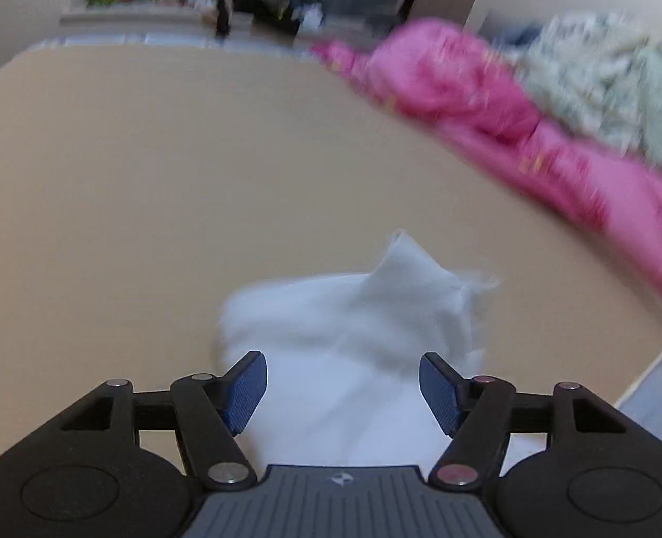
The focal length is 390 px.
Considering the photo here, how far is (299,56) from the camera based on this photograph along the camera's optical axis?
163.2 centimetres

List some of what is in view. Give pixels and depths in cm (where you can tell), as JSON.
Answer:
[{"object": "tan mattress", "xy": [147, 167], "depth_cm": 58.6}, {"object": "pale green blanket", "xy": [613, 83], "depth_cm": 104.5}, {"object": "small white garment", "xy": [356, 334]}, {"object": "pink quilt", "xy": [539, 146], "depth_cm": 110.7}]

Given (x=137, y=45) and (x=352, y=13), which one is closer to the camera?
(x=137, y=45)

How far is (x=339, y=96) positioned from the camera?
1.226 metres

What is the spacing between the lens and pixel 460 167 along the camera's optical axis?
1052 millimetres

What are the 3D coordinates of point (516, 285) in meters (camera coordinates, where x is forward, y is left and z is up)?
(0.649, -0.329, -0.029)

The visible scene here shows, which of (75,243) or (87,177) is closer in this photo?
(75,243)

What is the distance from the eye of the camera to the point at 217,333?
39.0 centimetres

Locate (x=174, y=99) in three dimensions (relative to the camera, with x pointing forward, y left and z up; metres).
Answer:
(0.836, 0.377, 0.404)

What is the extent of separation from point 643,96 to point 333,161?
112.6 centimetres

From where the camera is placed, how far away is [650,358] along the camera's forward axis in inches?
24.55

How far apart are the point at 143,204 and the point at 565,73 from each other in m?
1.380

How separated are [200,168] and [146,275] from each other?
27.7cm

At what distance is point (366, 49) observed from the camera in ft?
7.279

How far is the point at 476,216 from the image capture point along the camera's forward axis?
82.4cm

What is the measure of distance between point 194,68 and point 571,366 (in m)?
1.242

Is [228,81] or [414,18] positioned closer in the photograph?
[228,81]

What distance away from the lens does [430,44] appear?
4.370 feet
